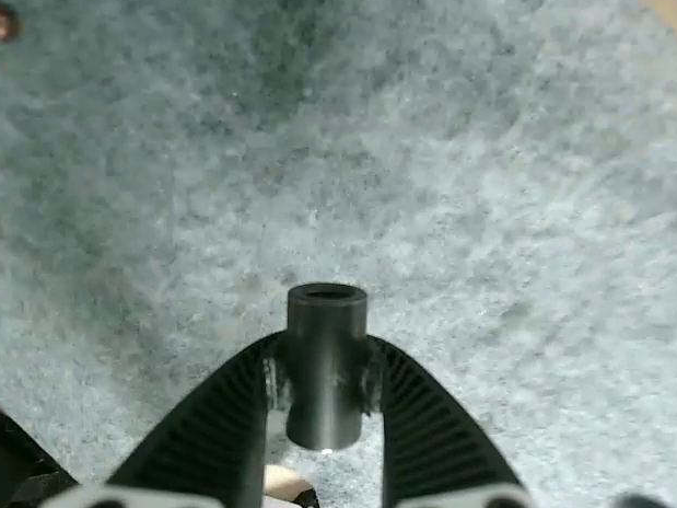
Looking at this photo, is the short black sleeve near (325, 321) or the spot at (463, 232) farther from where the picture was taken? The spot at (463, 232)
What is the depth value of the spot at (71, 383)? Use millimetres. Approximately 215 mm
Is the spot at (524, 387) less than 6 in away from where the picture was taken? No
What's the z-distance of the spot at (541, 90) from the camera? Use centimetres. Approximately 17.1 cm
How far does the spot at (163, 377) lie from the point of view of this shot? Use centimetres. Approximately 21.1 cm
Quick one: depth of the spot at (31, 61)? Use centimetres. Approximately 17.2 cm
